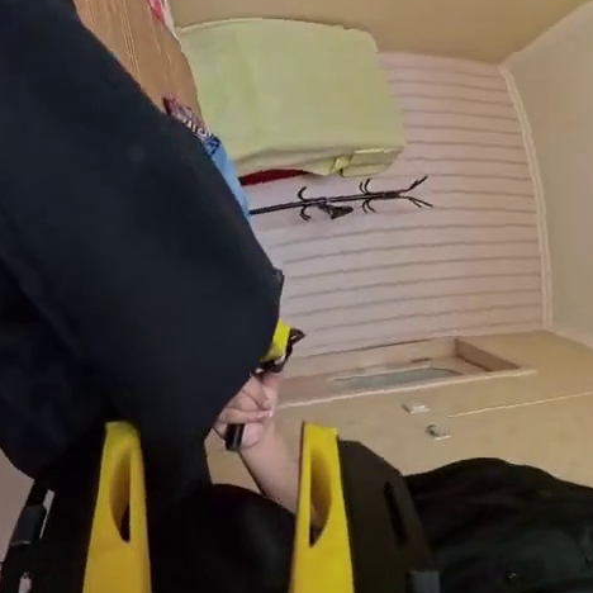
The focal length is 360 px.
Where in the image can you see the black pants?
(70,189)

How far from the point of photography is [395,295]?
2.704 m

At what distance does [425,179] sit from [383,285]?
834mm

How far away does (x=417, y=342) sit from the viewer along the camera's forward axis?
2745 millimetres

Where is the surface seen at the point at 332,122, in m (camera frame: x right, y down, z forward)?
(0.240, -1.046, 2.121)

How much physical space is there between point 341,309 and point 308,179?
37.13 inches

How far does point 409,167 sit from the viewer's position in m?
2.536

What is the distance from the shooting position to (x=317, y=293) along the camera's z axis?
2.675 m

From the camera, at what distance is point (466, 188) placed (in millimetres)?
2583

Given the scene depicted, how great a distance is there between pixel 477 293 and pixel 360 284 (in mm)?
938

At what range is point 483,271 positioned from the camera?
8.863 ft

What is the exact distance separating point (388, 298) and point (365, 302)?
0.573 feet

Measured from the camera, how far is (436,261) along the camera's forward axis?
2.671 metres

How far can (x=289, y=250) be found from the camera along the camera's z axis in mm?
2613

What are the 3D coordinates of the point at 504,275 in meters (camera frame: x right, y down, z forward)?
(1.635, -0.273, 2.714)
